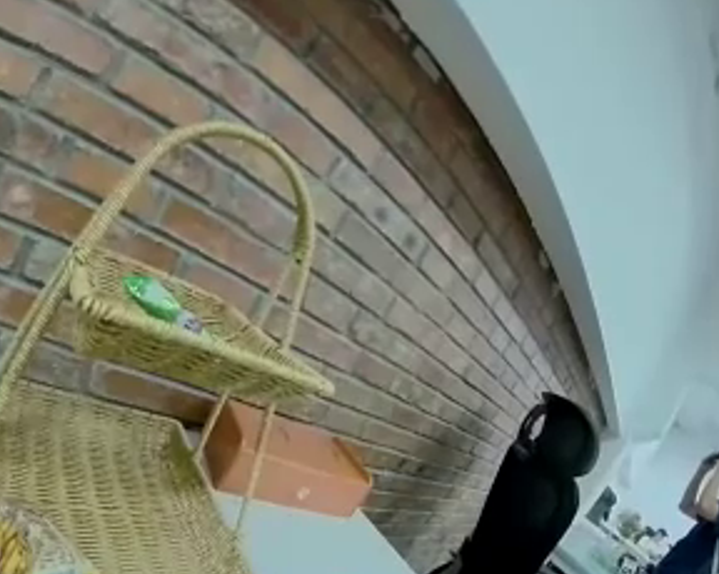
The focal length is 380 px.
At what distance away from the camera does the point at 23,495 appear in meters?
0.19

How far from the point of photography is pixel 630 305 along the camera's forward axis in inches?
48.03

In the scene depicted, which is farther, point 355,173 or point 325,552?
point 355,173

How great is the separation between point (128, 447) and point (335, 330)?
0.39 m

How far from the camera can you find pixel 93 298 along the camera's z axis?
5.22 inches

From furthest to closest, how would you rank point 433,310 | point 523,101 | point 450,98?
point 433,310 > point 450,98 > point 523,101

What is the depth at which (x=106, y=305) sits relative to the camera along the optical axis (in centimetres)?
13.4

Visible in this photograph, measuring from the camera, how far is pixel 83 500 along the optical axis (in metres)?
0.23

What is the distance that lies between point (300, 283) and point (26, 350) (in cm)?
19.0

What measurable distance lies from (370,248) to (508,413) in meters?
0.87

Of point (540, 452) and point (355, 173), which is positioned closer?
point (355, 173)

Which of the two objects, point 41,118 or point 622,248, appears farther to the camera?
point 622,248

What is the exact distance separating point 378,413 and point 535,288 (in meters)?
0.58

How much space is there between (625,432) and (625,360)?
4.065ft

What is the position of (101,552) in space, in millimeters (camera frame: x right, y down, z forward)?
(-194, 191, 193)

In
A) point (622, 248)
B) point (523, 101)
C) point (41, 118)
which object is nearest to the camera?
point (41, 118)

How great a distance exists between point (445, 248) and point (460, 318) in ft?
0.60

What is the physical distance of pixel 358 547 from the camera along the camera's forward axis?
0.46 meters

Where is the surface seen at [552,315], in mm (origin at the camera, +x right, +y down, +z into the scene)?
(608, 67, 1164)

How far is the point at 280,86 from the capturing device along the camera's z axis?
48.7cm

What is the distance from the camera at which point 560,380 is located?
1.41 m

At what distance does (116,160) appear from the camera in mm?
385

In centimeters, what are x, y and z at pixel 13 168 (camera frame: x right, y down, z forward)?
(-35.4, -15.5, 31.5)
